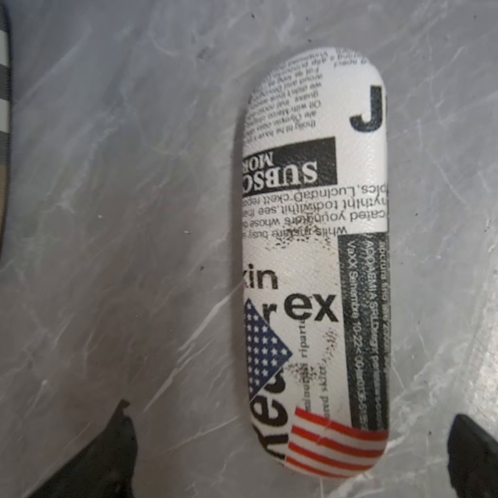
[INFO] width of the white newsprint eyeglass case: 6 cm
[INFO] the white newsprint eyeglass case len: 15 cm
